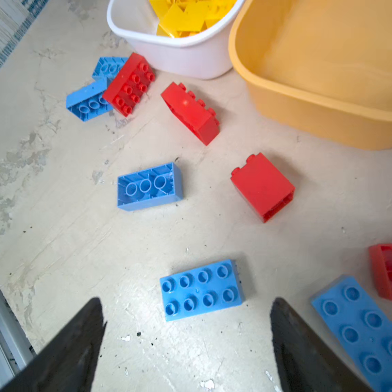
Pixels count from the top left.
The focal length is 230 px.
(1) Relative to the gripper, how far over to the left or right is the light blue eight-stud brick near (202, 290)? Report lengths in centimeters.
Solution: 1.2 cm right
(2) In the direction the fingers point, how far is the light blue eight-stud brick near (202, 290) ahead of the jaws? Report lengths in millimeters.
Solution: approximately 68 mm
